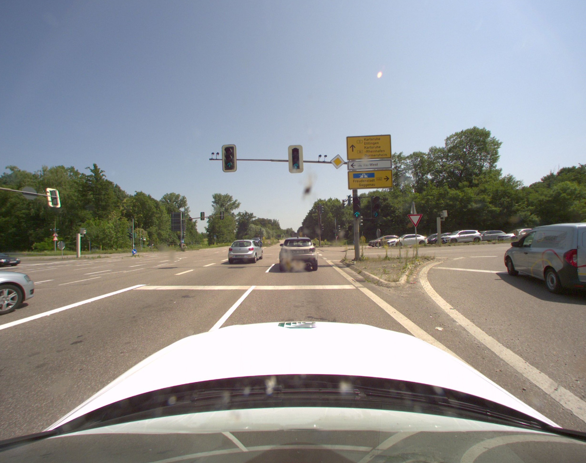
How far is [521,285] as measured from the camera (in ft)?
21.8

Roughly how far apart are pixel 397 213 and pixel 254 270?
44.2m

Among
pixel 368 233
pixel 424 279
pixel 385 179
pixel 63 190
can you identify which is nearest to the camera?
pixel 424 279

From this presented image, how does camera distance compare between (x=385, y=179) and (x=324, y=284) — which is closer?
(x=324, y=284)

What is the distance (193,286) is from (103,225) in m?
54.0

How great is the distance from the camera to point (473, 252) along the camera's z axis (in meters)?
16.4

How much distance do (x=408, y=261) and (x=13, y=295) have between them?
13215 mm

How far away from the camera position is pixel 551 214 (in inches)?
1662

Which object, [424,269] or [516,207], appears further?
[516,207]

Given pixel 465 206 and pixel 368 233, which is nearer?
pixel 465 206

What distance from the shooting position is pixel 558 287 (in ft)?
18.3

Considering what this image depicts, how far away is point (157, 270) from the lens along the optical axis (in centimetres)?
1147

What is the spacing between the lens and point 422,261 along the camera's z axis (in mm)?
11739

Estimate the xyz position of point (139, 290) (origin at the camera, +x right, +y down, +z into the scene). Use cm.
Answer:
(-447, 171, 672)

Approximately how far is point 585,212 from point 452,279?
58410 millimetres

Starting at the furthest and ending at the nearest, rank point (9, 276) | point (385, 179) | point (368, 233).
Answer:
point (368, 233) → point (385, 179) → point (9, 276)

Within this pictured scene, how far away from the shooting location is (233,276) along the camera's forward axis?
9060mm

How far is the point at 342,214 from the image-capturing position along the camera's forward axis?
59.5 metres

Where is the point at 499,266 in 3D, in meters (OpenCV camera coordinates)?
(9.11, 1.55, 10.10)

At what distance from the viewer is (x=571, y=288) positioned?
5.27m

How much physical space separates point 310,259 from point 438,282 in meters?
4.62

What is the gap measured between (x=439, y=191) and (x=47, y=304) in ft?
178

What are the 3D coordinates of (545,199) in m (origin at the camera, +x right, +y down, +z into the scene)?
(46.63, -5.70, 42.38)
